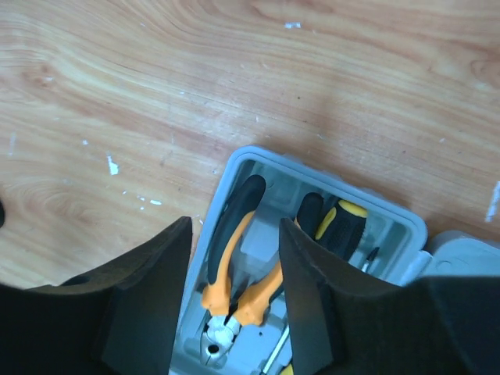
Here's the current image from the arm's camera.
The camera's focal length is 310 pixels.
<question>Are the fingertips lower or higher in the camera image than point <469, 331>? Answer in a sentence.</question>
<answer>In the camera image, the fingertips appear higher than point <469, 331>.</answer>
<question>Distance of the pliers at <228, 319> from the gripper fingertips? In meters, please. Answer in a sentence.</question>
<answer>The gap between the jaw tips and the pliers at <228, 319> is about 0.103 m.</answer>
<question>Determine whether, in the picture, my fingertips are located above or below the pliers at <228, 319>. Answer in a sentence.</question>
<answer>In the picture, the fingertips are above the pliers at <228, 319>.</answer>
